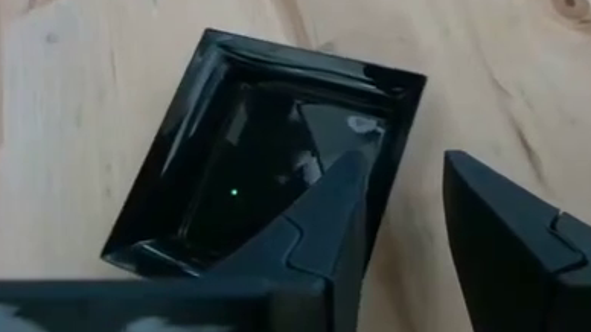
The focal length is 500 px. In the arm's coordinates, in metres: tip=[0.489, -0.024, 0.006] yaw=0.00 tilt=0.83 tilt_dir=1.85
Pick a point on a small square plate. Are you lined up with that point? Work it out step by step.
Small square plate: at (281, 105)
Spot straight below the gripper: (425, 189)
Error right in the image ~ -0.036 m
Error up in the image ~ 0.023 m
Image right, in the arm's axes = (cos(yaw), sin(yaw)) = (cos(0.00), sin(0.00)) = (1.000, 0.000)
Image up, in the arm's axes = (-sin(yaw), cos(yaw)) = (0.000, 1.000)
Move = error right * image right + error up * image up = -0.036 * (1.000, 0.000) + 0.023 * (0.000, 1.000) = (-0.036, 0.023) m
Target = tip + move = (0.489, -0.024) + (-0.036, 0.023) = (0.453, -0.001) m
Distance to move = sqrt((-0.036)**2 + 0.023**2) = 0.043 m
Lined up (within 0.02 m)? 0.043 >= 0.02, so no
